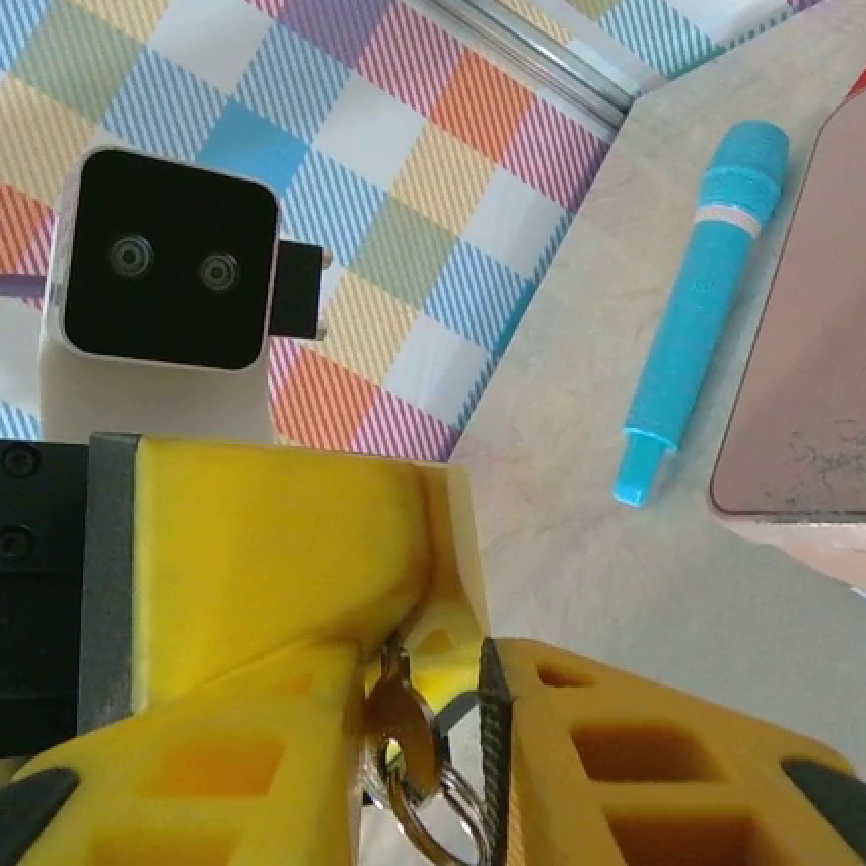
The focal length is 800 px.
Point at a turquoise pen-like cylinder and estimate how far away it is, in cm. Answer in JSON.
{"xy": [696, 309], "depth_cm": 44.3}
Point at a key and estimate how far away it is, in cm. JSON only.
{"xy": [416, 735], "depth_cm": 8.6}
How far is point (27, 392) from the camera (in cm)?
71.8
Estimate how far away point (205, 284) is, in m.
0.167
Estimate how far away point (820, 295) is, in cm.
26.3
